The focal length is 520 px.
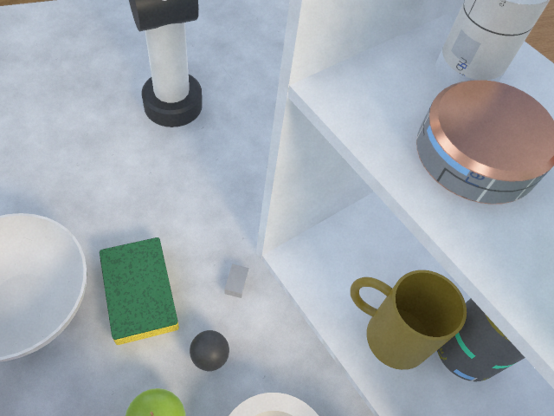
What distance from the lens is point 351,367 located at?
1.886 ft

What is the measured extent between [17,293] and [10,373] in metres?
0.09

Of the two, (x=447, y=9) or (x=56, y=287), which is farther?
(x=56, y=287)

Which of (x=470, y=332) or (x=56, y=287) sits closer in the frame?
(x=470, y=332)

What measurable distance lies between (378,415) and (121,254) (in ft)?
1.10

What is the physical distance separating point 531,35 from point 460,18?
2151 mm

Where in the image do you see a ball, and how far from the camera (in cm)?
[209,350], 53.9 cm

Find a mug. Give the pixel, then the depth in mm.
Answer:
(419, 309), 594 mm

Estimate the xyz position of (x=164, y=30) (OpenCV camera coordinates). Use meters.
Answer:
(-0.135, -0.213, 0.619)

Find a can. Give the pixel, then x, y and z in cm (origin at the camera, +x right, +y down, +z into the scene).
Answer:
(487, 141), at (13.2, -4.2, 33.6)

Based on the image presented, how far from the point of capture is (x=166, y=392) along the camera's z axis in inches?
20.16

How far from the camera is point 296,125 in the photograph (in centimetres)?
44.8

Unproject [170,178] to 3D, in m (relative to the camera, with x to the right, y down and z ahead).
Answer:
(-0.145, -0.039, 0.697)

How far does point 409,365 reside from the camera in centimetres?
56.5

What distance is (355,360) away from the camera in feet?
1.90

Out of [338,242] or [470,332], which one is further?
[338,242]

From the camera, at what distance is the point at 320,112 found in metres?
0.38

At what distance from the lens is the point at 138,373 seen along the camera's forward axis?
1.834 ft

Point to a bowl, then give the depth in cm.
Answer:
[3,288], 59.0 cm

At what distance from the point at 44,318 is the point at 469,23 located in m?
0.51

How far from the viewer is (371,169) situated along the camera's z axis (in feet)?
1.18
